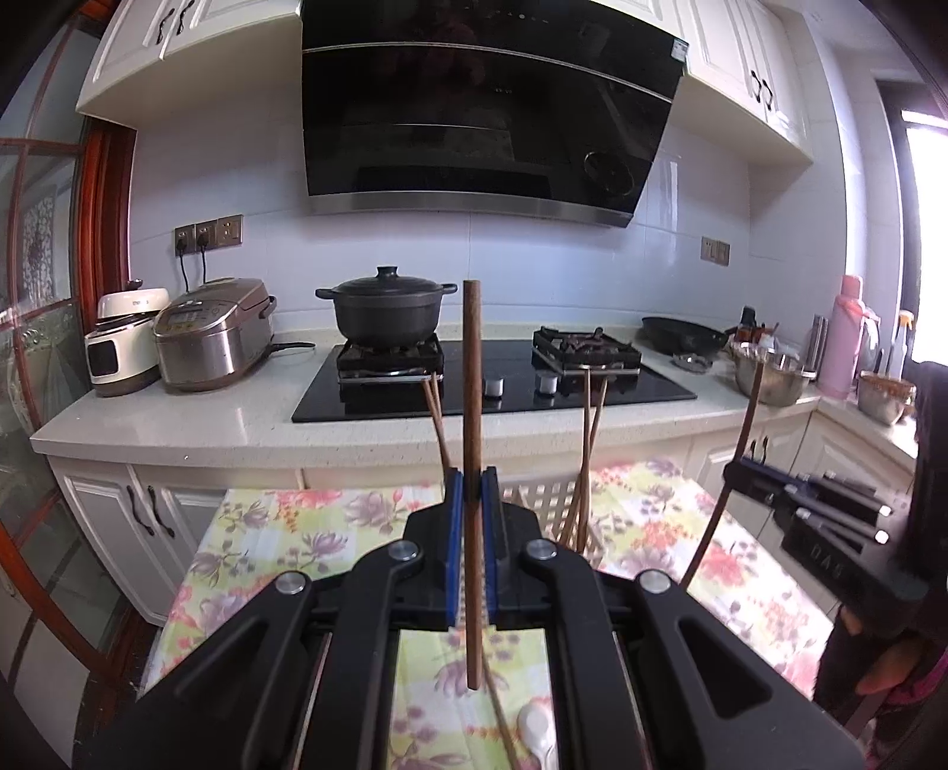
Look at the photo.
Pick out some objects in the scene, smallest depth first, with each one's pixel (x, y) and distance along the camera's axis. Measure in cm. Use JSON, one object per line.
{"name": "white plastic basket", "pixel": [550, 498], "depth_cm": 36.4}
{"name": "silver rice cooker", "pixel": [208, 337], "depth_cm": 60.0}
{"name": "stainless steel bowl", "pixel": [784, 381], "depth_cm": 63.0}
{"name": "black cooking pot", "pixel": [387, 309], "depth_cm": 66.2}
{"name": "black gas stove", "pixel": [545, 371], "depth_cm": 68.9}
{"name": "black frying pan", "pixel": [669, 336], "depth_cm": 99.0}

